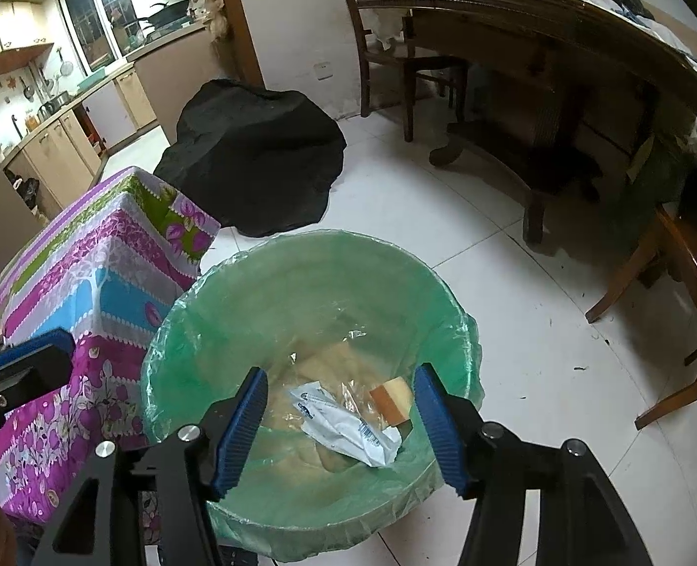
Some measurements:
- pixel of the orange-and-cream block: [391, 398]
- the crumpled white wrapper located at [344, 425] distance from the surface at [176, 193] (cm): 52
- floral purple cloth visible: Yes.
- the surface at [314, 188]/the bin located at [310, 290] farther from lens: surface at [314, 188]
